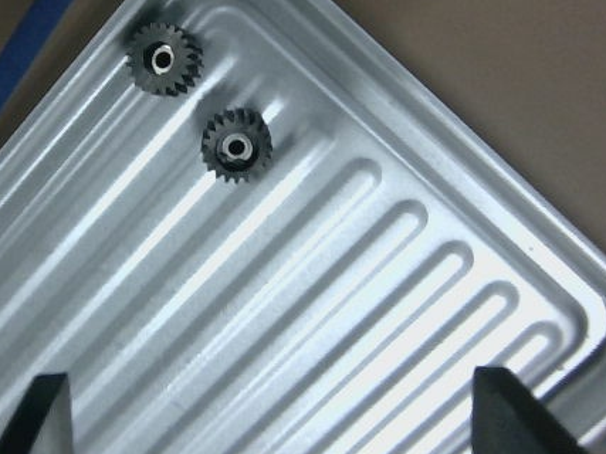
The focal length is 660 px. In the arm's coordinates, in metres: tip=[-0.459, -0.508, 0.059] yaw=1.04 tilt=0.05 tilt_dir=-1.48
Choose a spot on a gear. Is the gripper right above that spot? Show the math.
Gear: at (236, 146)
Where the gripper would land: (262, 295)
Gap right in the image ~ -0.007 m
Gap up in the image ~ 0.052 m
Image right, in the arm's axes = (cos(yaw), sin(yaw)) = (cos(1.04), sin(1.04)) = (0.506, 0.862)
Image up, in the arm's axes = (-sin(yaw), cos(yaw)) = (-0.862, 0.506)
Move = gap right * image right + gap up * image up = -0.007 * (0.506, 0.862) + 0.052 * (-0.862, 0.506) = (-0.048, 0.020) m
Target = tip + move = (-0.459, -0.508) + (-0.048, 0.020) = (-0.507, -0.488) m
Length of the move = sqrt((-0.048)**2 + 0.020**2) = 0.052 m
Lined up (within 0.02 m)? 0.052 >= 0.02, so no
